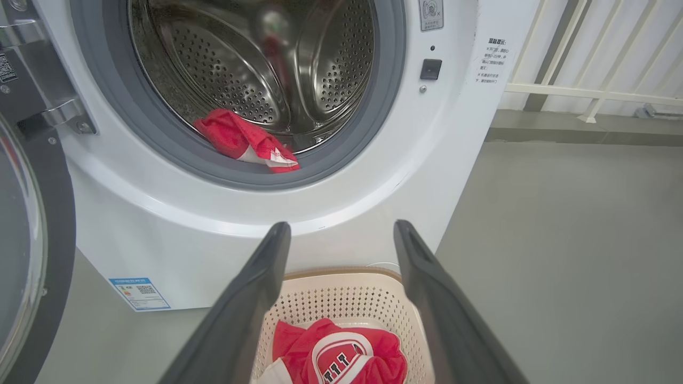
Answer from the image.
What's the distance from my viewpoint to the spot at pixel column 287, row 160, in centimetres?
37.6
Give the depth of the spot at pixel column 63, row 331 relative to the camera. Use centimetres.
49.8
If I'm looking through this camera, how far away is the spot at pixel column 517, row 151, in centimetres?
124.7
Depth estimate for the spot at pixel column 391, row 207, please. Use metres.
0.417
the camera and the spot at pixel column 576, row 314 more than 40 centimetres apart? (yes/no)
yes
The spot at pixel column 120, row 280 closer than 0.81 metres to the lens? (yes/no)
yes
